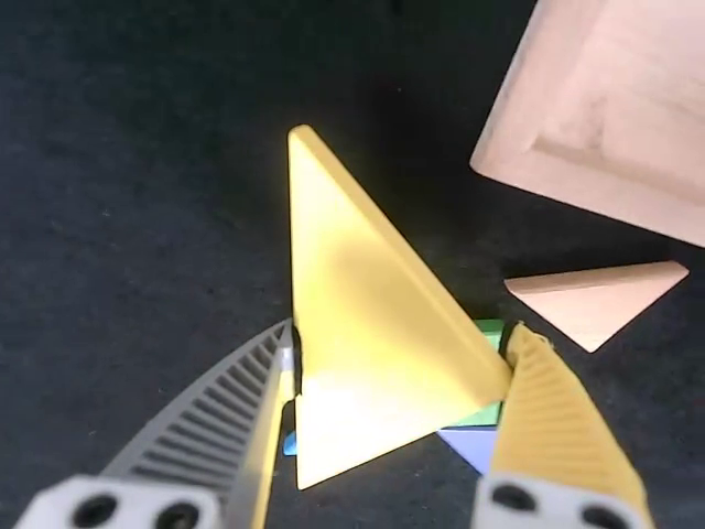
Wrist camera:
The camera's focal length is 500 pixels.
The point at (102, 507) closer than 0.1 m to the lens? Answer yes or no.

yes

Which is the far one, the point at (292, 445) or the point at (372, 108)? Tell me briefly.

the point at (292, 445)

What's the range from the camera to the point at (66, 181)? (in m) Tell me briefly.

Around 0.125 m.

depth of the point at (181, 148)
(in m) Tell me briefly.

Estimated at 0.122 m.

